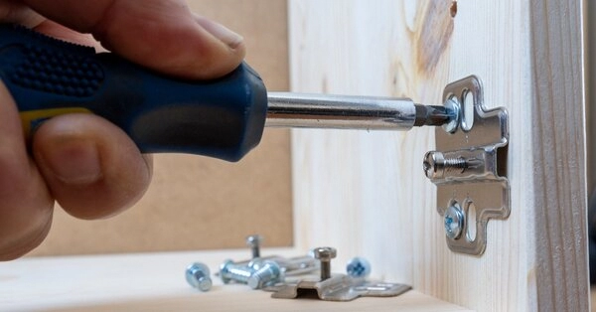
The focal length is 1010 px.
- closer to camera (the spot at pixel (407, 52) vs the screw seen at (441, 165)): the screw seen at (441, 165)
- the spot at pixel (117, 147)/the metal hinge plate seen at (470, 167) farther from lens: the metal hinge plate seen at (470, 167)
- the metal shaft of screwdriver seen at (351, 112) z distance from camera: 0.320 m
- nearest to cam (the spot at pixel (435, 40)|the spot at pixel (543, 159)): the spot at pixel (543, 159)
- real distance the metal shaft of screwdriver seen at (351, 112) to the metal hinge plate seen at (470, 167): 0.041 m
